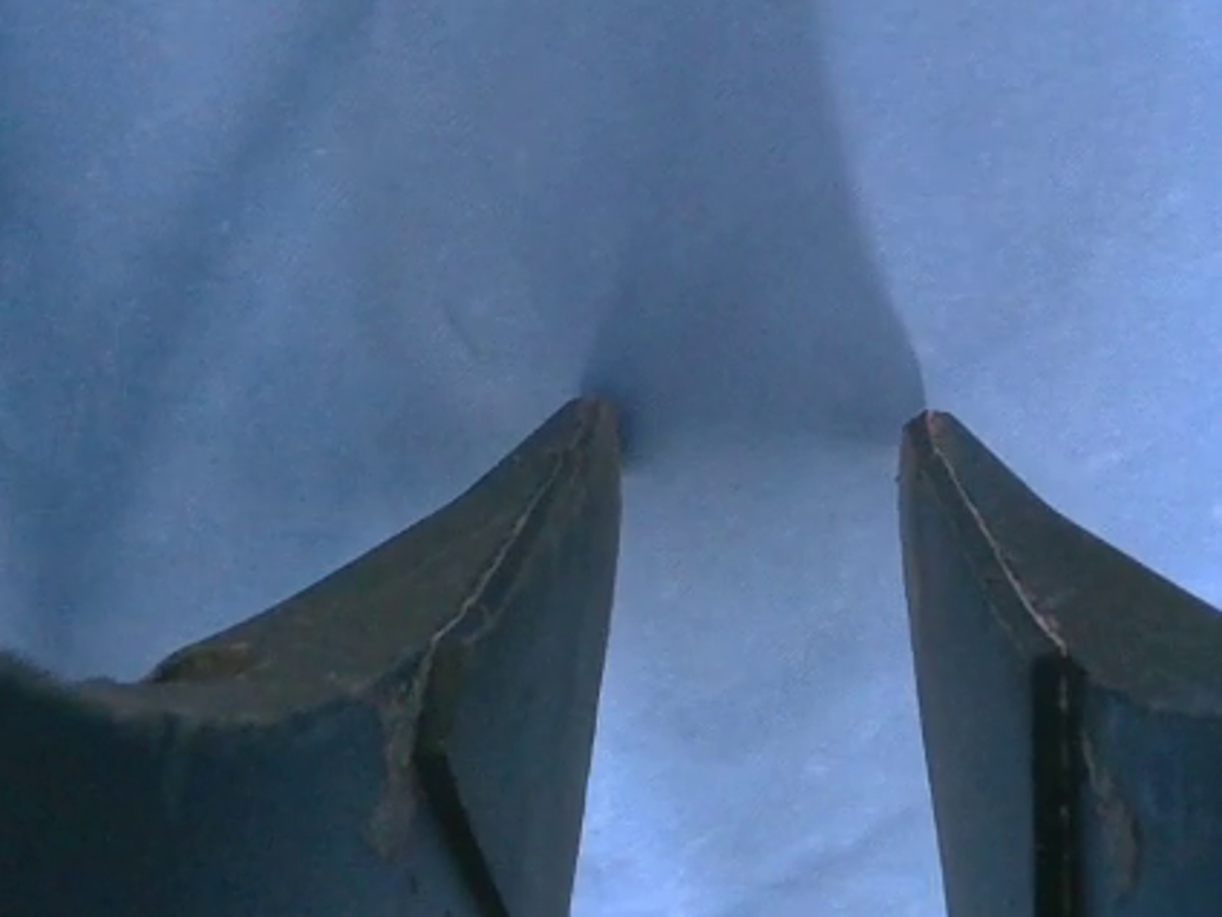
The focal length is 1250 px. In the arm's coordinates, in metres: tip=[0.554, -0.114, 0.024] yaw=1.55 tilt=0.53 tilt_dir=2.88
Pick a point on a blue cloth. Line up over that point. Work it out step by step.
Blue cloth: pixel (1188, 24)
Where the gripper would land: (752, 428)
Gap right in the picture ≈ 0.049 m
Gap up in the picture ≈ 0.048 m
Picture right, in the arm's axes = (cos(yaw), sin(yaw)) = (cos(1.55), sin(1.55)) = (0.021, 1.000)
Picture up, in the arm's axes = (-sin(yaw), cos(yaw)) = (-1.000, 0.021)
Move = gap right · picture right + gap up · picture up = 0.049 · (0.021, 1.000) + 0.048 · (-1.000, 0.021) = (-0.047, 0.050) m
Goal = tip + move = (0.554, -0.114) + (-0.047, 0.050) = (0.507, -0.064) m
Distance to move = √((-0.047)² + 0.050²) = 0.069 m
Already lined up (within 0.02 m)? 0.069 ≥ 0.02, so no
